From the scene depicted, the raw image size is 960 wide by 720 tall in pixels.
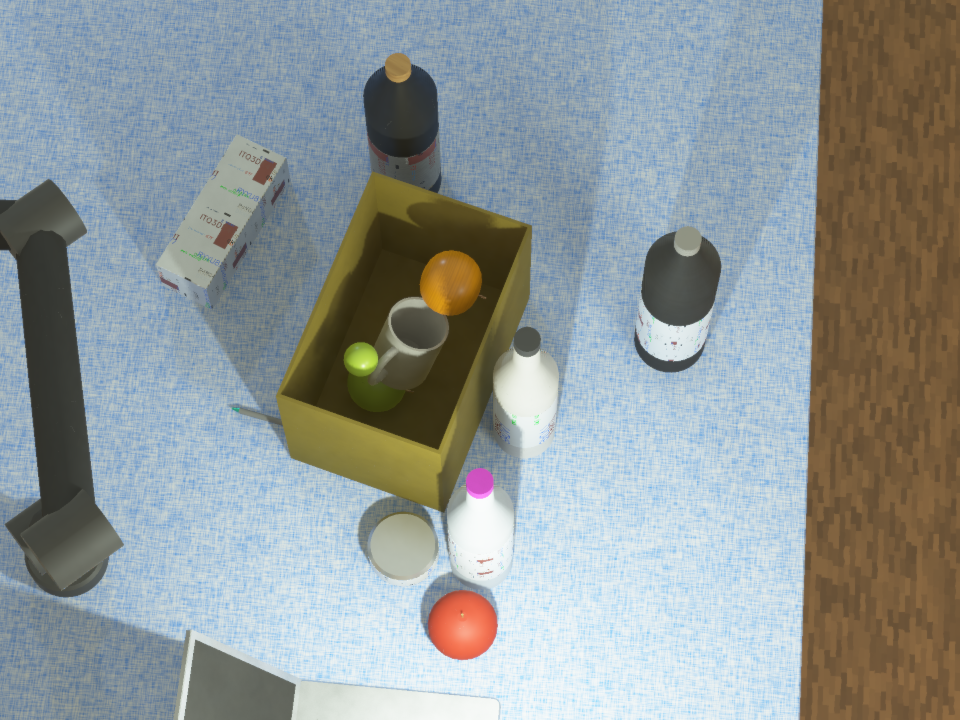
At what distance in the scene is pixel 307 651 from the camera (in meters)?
2.891

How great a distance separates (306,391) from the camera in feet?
9.550

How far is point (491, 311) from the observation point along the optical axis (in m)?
3.041

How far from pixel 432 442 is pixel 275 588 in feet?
0.856

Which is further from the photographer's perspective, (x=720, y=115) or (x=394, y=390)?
(x=720, y=115)

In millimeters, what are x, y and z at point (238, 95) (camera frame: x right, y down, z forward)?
(-312, -341, 3153)

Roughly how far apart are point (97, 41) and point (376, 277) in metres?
0.498

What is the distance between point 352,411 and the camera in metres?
2.995

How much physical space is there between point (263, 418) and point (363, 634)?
0.298 m

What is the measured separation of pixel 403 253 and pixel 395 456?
34.6cm

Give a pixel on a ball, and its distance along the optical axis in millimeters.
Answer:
[360,359], 2817 millimeters

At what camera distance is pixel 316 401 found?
9.814ft

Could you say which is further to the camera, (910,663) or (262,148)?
(910,663)

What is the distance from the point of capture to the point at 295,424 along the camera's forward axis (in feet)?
9.326

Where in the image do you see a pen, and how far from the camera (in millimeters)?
[258, 415], 2989 millimeters

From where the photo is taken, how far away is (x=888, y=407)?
13.090ft

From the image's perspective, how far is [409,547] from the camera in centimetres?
289.9

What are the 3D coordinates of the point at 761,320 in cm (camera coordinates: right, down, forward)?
(35.0, -4.9, 303.8)

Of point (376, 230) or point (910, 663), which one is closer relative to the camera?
point (376, 230)
